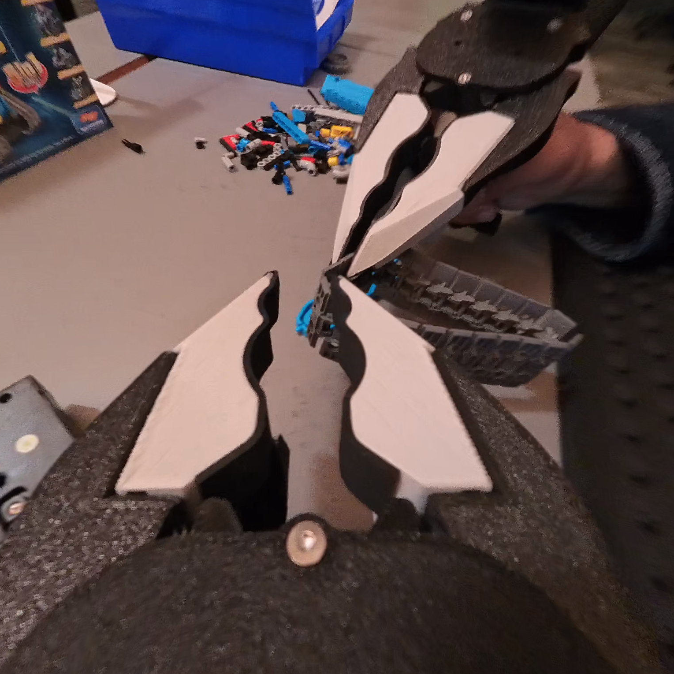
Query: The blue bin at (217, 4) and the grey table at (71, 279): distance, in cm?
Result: The blue bin at (217, 4) and the grey table at (71, 279) are 36.3 centimetres apart.
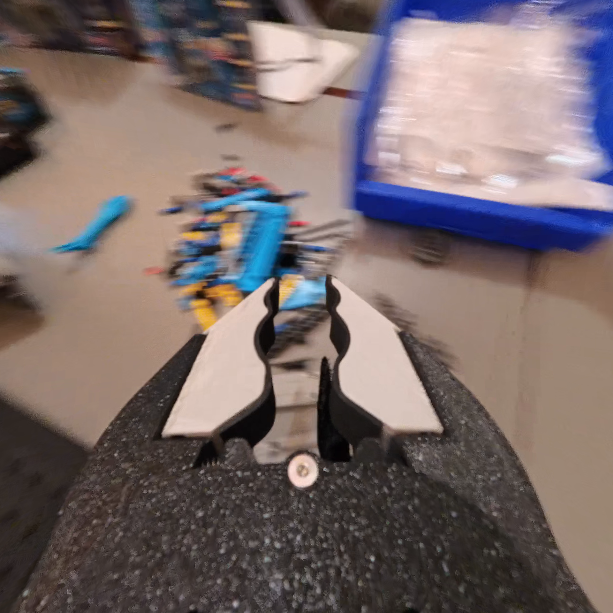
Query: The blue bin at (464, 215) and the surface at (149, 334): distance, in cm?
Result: The blue bin at (464, 215) and the surface at (149, 334) are 30.2 centimetres apart.
